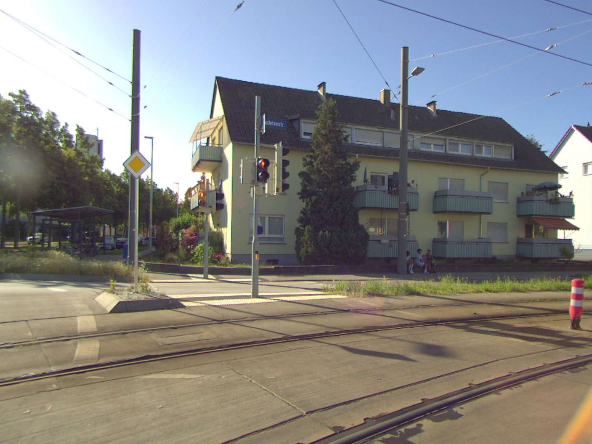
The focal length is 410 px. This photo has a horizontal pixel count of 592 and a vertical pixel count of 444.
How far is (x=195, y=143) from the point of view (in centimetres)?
2554

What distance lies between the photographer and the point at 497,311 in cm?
821

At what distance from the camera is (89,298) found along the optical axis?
816 cm

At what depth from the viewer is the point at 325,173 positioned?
20024mm

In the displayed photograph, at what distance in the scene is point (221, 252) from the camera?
2409 cm

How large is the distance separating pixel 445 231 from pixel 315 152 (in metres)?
12.4

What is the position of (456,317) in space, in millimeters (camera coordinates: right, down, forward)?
(2928, 1666, 7548)

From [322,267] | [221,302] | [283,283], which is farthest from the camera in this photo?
[322,267]

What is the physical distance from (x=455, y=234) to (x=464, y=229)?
0.79m

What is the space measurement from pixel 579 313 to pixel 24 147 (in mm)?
41533

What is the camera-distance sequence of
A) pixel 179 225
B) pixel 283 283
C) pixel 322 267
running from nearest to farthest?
pixel 283 283, pixel 322 267, pixel 179 225

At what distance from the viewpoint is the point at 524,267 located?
22.4 meters

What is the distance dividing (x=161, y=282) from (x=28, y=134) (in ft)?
98.5

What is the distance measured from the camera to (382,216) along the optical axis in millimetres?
26312

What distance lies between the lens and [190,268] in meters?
16.9

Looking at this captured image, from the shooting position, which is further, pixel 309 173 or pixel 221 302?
pixel 309 173

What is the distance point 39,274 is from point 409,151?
21452 mm

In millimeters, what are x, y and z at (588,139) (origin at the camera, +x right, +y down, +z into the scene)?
(25786, -6925, 37164)

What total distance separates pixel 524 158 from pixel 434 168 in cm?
833

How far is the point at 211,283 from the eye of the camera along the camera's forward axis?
1194 centimetres

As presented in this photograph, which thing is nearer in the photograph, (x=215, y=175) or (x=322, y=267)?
(x=322, y=267)

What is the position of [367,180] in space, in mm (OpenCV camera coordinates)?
(4141, -2297, 24330)

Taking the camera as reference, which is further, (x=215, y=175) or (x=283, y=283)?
(x=215, y=175)
